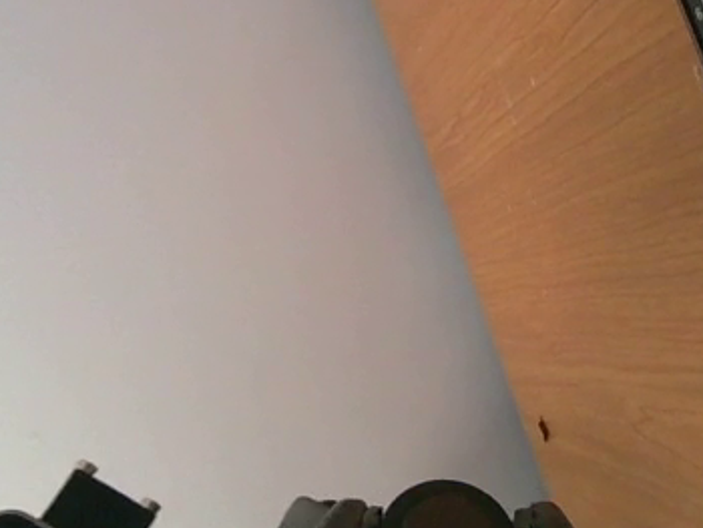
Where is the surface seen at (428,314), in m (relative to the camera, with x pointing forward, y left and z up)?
(0.646, -0.065, -0.041)

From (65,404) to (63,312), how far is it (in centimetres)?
6.9

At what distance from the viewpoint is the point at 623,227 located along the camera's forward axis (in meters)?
0.347

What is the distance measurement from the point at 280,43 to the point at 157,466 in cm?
34.5

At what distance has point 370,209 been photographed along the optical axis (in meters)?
0.645

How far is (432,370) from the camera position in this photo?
0.645 metres

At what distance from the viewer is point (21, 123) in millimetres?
617

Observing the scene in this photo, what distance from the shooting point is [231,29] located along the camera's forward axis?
0.640 m

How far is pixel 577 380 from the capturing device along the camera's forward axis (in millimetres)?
466

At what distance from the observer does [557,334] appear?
46.9 centimetres

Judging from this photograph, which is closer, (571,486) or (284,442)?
(571,486)

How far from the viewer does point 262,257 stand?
2.078ft

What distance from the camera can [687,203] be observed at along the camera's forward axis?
0.292 metres

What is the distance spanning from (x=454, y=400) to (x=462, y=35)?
315 millimetres

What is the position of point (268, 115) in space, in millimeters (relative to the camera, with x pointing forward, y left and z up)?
(640, 65, 119)

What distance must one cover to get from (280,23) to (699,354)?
1.473 feet

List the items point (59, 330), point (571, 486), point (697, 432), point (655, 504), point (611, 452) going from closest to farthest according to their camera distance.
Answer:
point (697, 432) < point (655, 504) < point (611, 452) < point (571, 486) < point (59, 330)

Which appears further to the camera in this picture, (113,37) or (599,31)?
(113,37)

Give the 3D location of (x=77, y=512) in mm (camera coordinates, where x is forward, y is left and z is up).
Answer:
(188, 63, -57)

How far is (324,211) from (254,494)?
229mm

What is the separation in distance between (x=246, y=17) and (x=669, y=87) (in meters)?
0.436

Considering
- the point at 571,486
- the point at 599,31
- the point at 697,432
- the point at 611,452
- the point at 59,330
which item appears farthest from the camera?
the point at 59,330

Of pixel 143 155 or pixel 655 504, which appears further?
pixel 143 155
